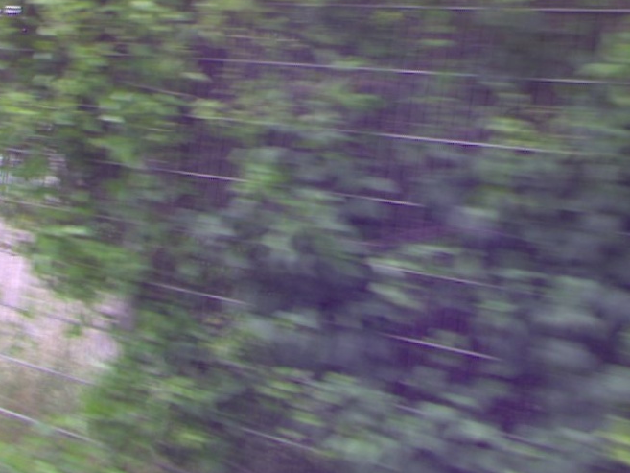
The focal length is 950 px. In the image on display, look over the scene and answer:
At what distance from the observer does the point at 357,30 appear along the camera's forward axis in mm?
3066

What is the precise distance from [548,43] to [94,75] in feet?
5.44

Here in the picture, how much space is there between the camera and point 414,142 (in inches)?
119

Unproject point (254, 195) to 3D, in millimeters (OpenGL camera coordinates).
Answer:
(-196, 129, -3010)

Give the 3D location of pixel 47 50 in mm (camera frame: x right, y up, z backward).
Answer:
(-1006, 673, -3499)

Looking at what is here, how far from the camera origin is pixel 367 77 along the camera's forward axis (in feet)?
10.2

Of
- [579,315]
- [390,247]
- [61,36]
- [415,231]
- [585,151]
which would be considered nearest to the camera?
[579,315]

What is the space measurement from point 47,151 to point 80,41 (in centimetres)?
47

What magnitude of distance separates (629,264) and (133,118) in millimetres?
1792

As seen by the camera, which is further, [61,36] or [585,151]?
[61,36]

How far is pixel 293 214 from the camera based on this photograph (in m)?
2.97

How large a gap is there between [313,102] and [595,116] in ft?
2.86

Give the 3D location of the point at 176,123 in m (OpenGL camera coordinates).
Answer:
(-0.50, 0.39, -3.38)

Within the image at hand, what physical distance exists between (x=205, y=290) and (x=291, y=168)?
1.90 feet

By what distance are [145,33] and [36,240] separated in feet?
2.67

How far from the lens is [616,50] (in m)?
2.53

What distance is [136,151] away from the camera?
3375 millimetres

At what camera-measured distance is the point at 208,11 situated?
325 centimetres

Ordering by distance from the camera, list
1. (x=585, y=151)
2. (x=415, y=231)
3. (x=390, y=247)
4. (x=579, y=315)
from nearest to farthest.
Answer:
(x=579, y=315) → (x=585, y=151) → (x=390, y=247) → (x=415, y=231)

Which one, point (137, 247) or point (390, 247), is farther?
point (137, 247)

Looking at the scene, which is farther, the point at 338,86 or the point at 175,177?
the point at 175,177

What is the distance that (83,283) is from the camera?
3.59 meters

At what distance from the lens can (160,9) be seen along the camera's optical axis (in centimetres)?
320
